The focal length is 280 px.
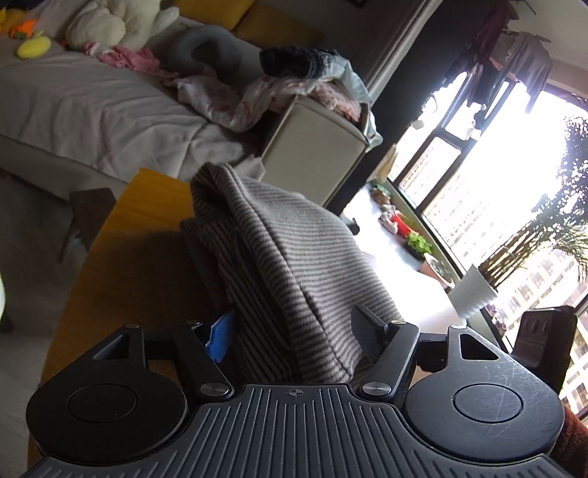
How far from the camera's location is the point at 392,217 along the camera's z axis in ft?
8.535

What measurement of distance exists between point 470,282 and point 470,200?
3.646ft

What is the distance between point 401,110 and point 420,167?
2.251 m

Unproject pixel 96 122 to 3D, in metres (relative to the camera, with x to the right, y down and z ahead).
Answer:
(-0.521, -0.317, 0.534)

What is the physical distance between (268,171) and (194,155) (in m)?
0.199

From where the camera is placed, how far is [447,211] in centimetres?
253.6

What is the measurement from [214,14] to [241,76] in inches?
16.28

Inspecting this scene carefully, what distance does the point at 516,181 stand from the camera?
181.6 centimetres

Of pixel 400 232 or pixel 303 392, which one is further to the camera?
pixel 400 232

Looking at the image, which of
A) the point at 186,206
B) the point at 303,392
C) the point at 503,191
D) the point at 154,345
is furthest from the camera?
the point at 503,191

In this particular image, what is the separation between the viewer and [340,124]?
664 mm

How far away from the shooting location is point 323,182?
75.3 cm

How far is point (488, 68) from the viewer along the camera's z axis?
162.6 centimetres

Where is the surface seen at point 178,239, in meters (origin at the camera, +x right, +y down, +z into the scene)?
(-0.108, -0.004, 0.239)

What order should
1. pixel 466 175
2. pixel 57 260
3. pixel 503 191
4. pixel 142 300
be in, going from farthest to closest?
pixel 466 175 > pixel 503 191 > pixel 57 260 > pixel 142 300

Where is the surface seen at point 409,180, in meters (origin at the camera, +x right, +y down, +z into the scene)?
(1.442, -0.792, 3.210)

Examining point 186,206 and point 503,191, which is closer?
point 186,206

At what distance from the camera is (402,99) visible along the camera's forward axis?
1.072 meters

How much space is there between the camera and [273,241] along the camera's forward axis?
15.8cm

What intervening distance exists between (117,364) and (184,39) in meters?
1.219

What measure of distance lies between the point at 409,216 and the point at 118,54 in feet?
9.556

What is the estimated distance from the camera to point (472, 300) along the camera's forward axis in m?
1.566

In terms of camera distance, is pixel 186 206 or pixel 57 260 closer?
pixel 186 206
